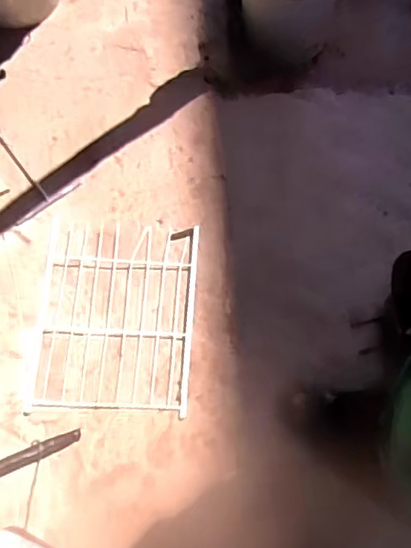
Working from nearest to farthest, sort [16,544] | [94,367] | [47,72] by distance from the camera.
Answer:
[16,544], [94,367], [47,72]

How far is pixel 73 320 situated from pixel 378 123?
106.4 centimetres

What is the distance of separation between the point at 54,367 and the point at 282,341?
556 millimetres

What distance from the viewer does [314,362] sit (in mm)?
1416

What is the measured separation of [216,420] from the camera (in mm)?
1349

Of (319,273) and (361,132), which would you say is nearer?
(319,273)

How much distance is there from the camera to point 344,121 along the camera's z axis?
1.625 meters

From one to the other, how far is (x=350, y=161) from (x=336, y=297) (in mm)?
428

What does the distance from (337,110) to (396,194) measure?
0.315 m

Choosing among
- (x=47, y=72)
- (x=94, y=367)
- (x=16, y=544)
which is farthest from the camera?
(x=47, y=72)

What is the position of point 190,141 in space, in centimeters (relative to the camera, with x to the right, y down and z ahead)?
(-3.9, -36.6, 149.7)

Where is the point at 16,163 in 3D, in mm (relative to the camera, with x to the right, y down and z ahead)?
(-493, -296, 1480)

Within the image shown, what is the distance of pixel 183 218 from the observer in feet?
4.733

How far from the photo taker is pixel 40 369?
4.502 ft

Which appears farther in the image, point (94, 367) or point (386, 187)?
point (386, 187)

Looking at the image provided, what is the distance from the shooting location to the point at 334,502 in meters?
1.363

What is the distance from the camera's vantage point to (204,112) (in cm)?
152.3

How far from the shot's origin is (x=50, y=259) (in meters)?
1.426

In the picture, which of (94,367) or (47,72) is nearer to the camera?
(94,367)

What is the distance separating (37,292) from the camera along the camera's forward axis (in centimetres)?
141.6

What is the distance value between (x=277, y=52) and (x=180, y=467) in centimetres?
117.8

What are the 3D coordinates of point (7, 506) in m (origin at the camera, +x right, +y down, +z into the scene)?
(-0.422, 0.496, 1.297)

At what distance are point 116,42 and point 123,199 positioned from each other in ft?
1.618
